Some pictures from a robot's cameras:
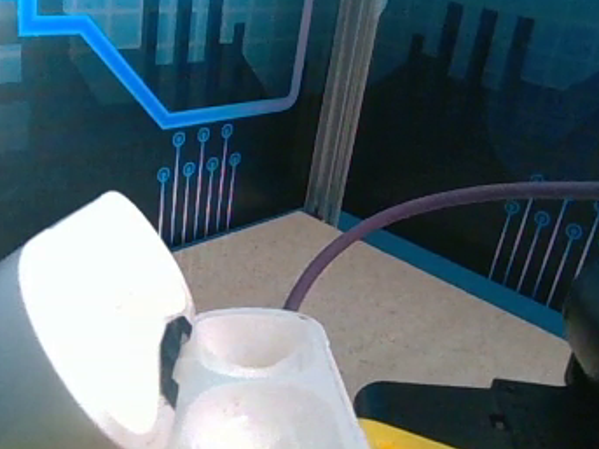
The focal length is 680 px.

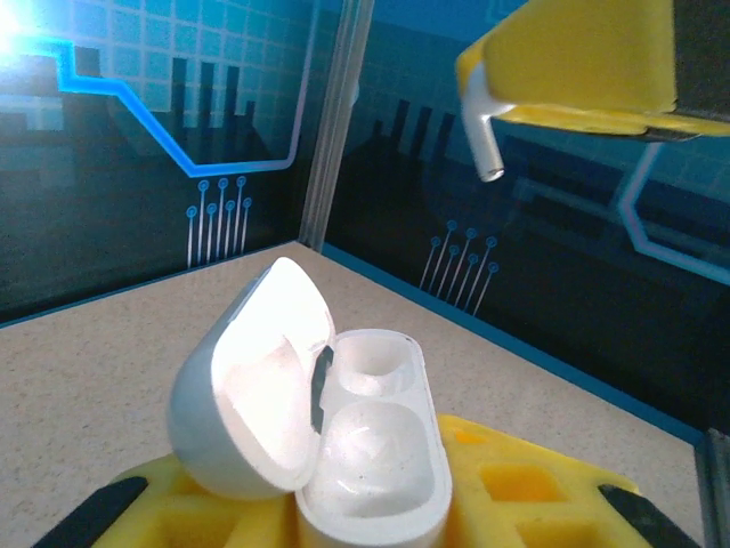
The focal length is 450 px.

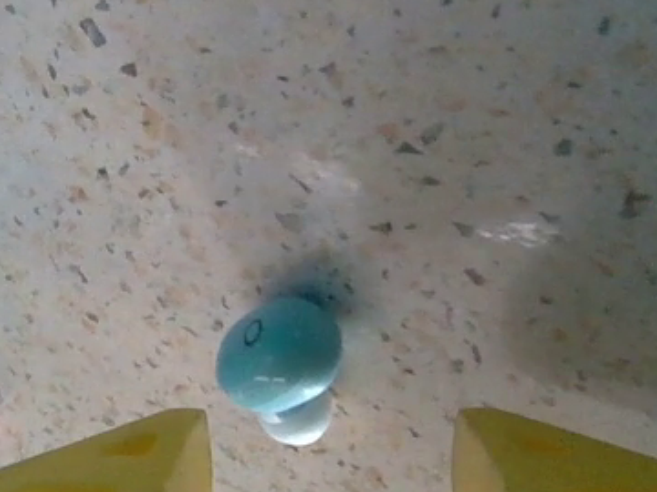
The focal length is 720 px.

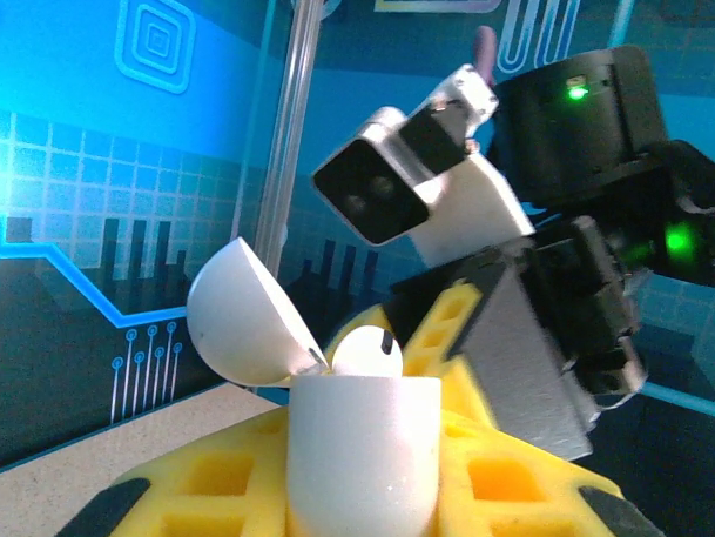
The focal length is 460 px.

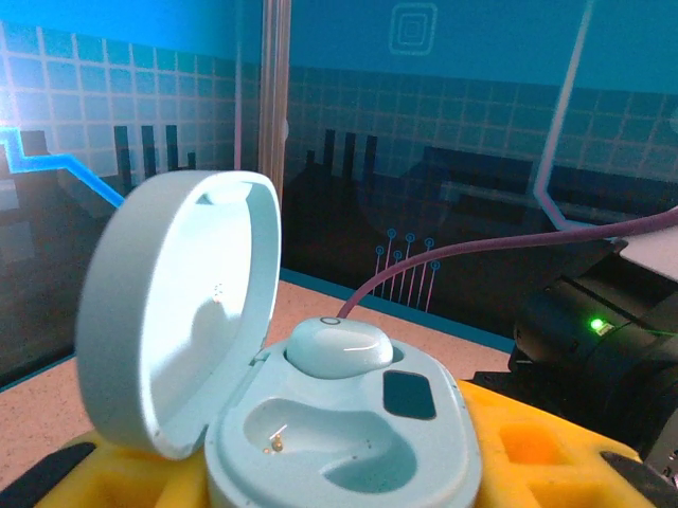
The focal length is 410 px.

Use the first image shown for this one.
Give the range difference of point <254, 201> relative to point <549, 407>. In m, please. Point <254, 201> is farther by 0.642 m.
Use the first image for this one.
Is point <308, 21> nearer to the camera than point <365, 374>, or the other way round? It looks like point <365, 374> is nearer.
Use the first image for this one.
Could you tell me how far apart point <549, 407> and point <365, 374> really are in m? roughly 0.386 m
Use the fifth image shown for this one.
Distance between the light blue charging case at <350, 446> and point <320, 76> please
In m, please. Around 0.781 m, point to point.
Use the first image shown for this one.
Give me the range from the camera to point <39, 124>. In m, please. I'd say 0.607 m.
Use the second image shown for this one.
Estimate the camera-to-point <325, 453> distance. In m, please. Looks like 0.060 m.
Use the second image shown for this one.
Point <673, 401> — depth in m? That's 0.641 m.
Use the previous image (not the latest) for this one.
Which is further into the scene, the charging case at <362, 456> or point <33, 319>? Point <33, 319> is more distant.
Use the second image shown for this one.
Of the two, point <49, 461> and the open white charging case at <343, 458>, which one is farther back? My answer is point <49, 461>.
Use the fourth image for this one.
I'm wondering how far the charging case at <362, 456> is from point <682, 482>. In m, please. roughly 0.752 m
